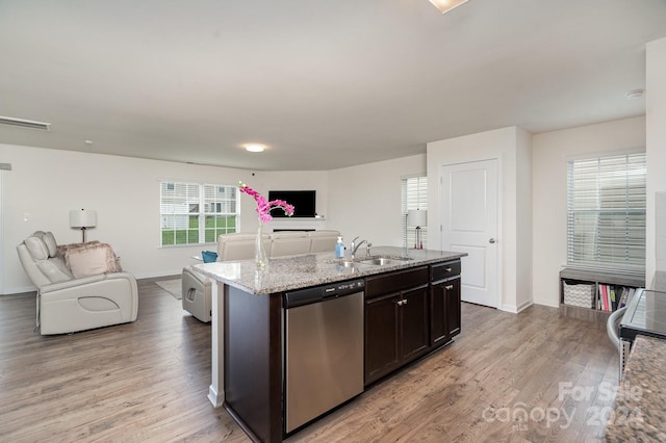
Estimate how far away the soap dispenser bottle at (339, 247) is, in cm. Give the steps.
Edges: (339, 236), (339, 259)
Actual size ≈ 20.6 cm
Size in the image = 259 − 236 = 23 px
Focal length ≈ 310 px
Depth = focal length × actual size / size in the image = 310 × 20.6 / 23 = 277.7 cm
